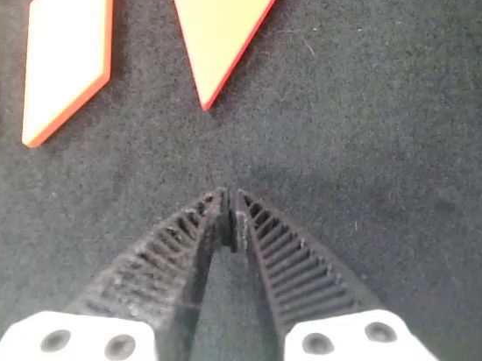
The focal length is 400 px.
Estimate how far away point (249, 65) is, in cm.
13.6
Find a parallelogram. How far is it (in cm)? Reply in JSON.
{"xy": [70, 36], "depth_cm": 13.0}
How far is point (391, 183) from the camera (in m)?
0.133
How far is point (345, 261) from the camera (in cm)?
13.0
